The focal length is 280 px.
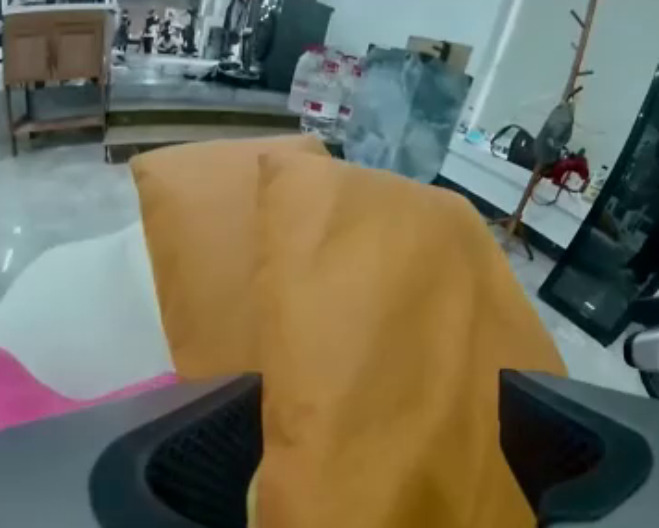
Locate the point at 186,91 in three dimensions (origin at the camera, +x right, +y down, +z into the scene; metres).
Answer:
(-1.095, -1.206, 1.778)

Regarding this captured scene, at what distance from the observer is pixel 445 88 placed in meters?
1.365

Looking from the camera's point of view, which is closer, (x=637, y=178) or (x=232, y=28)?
(x=637, y=178)

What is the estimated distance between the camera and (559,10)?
37.11 inches

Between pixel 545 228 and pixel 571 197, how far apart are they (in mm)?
238

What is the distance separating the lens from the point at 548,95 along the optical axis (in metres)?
1.193

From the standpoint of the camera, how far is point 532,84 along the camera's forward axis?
1.258 m

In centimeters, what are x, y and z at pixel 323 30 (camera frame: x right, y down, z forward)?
(-15.0, -213.0, 210.8)

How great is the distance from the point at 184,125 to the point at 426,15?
76.02 inches

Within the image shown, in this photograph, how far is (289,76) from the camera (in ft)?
7.502

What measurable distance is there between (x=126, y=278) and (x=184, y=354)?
0.204 metres

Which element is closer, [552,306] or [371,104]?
[552,306]

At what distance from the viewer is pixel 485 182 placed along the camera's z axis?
5.203 feet

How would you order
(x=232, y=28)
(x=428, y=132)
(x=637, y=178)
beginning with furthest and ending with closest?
(x=232, y=28)
(x=428, y=132)
(x=637, y=178)

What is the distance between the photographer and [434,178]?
1.888 meters

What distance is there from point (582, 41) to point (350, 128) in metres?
1.452

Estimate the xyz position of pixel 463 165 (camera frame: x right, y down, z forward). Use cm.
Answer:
(90.6, -67.1, 169.4)

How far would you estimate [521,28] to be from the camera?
1.186m

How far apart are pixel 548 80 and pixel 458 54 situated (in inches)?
25.15

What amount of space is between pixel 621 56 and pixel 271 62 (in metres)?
2.616

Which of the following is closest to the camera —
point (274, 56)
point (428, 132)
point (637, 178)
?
point (637, 178)

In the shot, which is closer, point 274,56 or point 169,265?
point 169,265

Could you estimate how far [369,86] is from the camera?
5.114 feet
